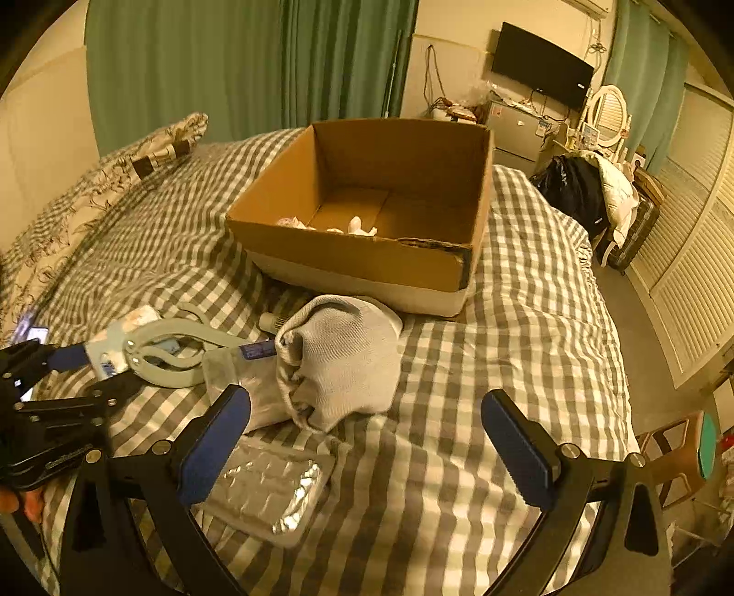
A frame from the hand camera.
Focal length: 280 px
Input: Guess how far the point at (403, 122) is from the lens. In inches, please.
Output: 10.3 in.
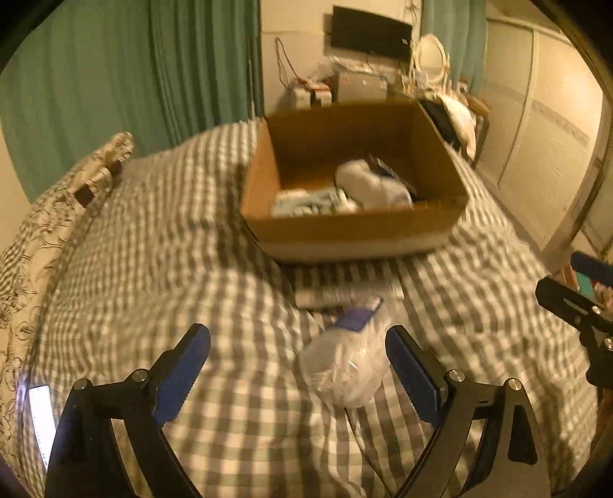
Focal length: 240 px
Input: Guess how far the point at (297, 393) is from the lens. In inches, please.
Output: 6.0 in.
